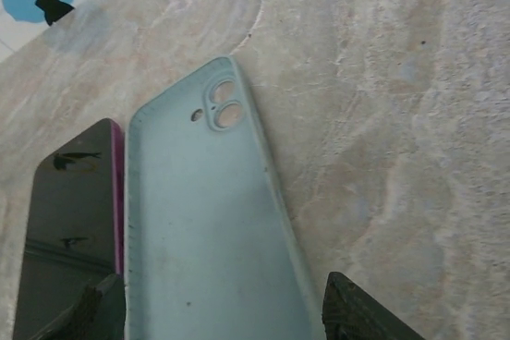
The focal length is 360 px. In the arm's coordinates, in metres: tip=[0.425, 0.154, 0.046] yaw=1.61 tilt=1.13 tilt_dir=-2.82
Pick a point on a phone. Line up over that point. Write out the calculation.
Phone: at (71, 216)
Spot straight below the gripper: (281, 317)
Gap right in the image ~ -0.110 m
Gap up in the image ~ 0.059 m
Image right, in the arm's axes = (cos(yaw), sin(yaw)) = (cos(1.61), sin(1.61)) = (-0.039, 0.999)
Image up, in the arm's axes = (-sin(yaw), cos(yaw)) = (-0.999, -0.039)
Move = gap right * image right + gap up * image up = -0.110 * (-0.039, 0.999) + 0.059 * (-0.999, -0.039) = (-0.055, -0.112) m
New position = tip + move = (0.425, 0.154) + (-0.055, -0.112) = (0.370, 0.042) m
Length of the move = sqrt((-0.055)**2 + (-0.112)**2) = 0.125 m
Lined up already (within 0.02 m)? 0.125 >= 0.02, so no
